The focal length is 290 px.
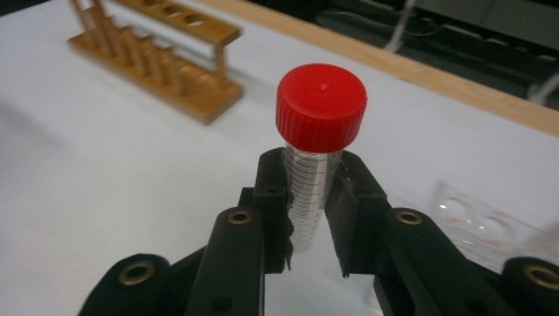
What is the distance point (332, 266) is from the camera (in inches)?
8.89

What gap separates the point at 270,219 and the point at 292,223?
0.024 metres

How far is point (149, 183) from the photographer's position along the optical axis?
0.261 metres

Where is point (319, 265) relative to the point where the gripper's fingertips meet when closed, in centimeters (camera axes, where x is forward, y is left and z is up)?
(11.4, -2.3, -7.9)

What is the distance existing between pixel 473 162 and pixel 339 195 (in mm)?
292

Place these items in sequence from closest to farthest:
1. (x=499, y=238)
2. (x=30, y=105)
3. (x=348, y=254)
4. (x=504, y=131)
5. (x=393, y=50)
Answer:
(x=348, y=254), (x=499, y=238), (x=30, y=105), (x=504, y=131), (x=393, y=50)

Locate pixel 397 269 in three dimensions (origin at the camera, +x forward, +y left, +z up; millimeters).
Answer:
(66, -28, -26)

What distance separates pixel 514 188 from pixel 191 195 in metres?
0.318

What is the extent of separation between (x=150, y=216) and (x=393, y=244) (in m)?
0.224

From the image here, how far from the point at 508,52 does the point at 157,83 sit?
2.130 meters

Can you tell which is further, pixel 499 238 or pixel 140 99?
pixel 140 99

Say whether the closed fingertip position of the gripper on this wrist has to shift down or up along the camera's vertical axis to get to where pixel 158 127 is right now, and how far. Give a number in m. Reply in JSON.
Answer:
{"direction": "up", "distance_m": 0.039}

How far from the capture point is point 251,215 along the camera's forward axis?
71 mm

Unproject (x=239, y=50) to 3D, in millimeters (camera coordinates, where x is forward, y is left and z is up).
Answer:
(411, 57, 153)

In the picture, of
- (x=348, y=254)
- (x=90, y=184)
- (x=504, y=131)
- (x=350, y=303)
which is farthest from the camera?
(x=504, y=131)

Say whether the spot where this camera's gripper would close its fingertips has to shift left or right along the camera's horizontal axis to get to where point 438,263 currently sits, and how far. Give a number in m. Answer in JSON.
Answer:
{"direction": "right", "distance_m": 0.022}

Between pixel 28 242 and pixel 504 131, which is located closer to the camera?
pixel 28 242

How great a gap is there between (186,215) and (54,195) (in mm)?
117

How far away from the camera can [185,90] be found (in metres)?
0.322

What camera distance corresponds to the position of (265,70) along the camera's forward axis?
384mm

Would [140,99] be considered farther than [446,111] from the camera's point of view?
No

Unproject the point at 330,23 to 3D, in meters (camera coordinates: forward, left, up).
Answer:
(1.796, -0.322, 0.847)

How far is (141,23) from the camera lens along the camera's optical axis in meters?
0.437

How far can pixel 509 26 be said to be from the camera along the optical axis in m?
1.333

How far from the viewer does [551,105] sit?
1419 mm

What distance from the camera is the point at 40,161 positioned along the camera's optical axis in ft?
0.880

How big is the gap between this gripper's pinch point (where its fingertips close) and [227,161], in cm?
18.2
